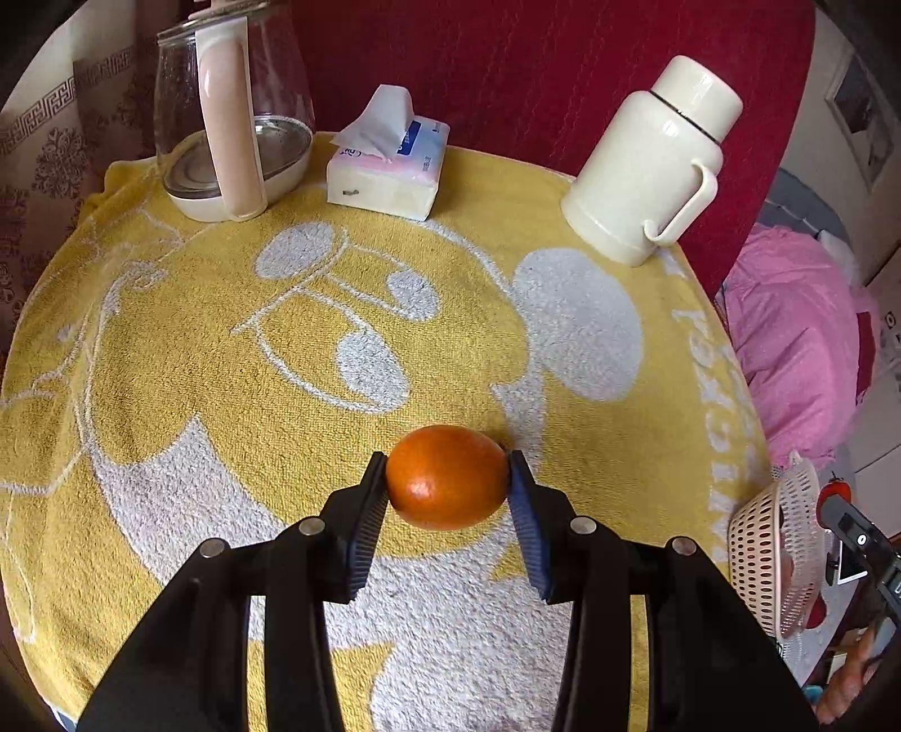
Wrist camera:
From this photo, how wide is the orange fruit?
about 4 cm
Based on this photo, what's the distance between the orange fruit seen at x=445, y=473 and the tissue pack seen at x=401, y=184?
about 24 cm
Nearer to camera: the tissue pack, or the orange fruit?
the orange fruit
